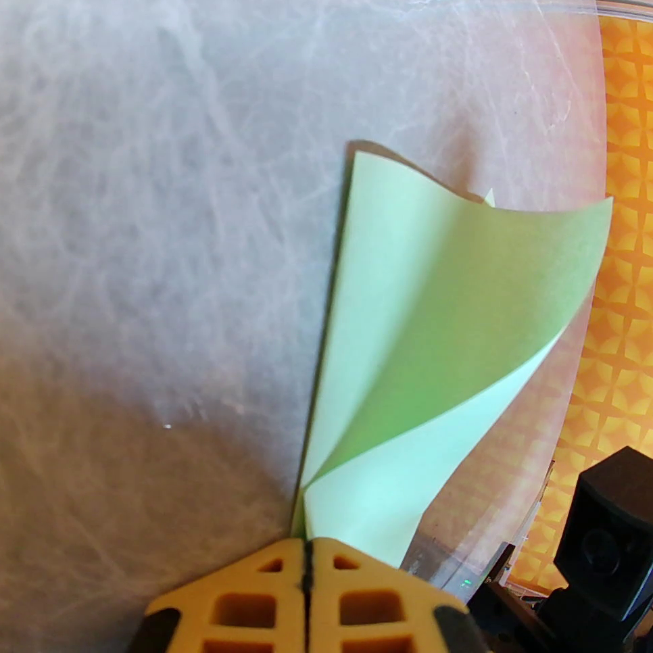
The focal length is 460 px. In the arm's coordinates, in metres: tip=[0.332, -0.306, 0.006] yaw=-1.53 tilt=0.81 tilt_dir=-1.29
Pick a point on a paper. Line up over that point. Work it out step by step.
Paper: pixel (453, 296)
Where the gripper would land: (267, 532)
Offset right in the image ≈ 0.042 m
Offset up in the image ≈ 0.048 m
Image right, in the arm's axes = (cos(yaw), sin(yaw)) = (cos(-1.53), sin(-1.53)) = (0.041, -0.999)
Image up, in the arm's axes = (-sin(yaw), cos(yaw)) = (0.999, 0.041)
Move = offset right × image right + offset up × image up = 0.042 × (0.041, -0.999) + 0.048 × (0.999, 0.041) = (0.050, -0.040) m
Goal = tip + move = (0.332, -0.306) + (0.050, -0.040) = (0.382, -0.346) m
Length of the move = √(0.050² + (-0.040)²) = 0.064 m
Already lined up (within 0.02 m)? 0.064 ≥ 0.02, so no
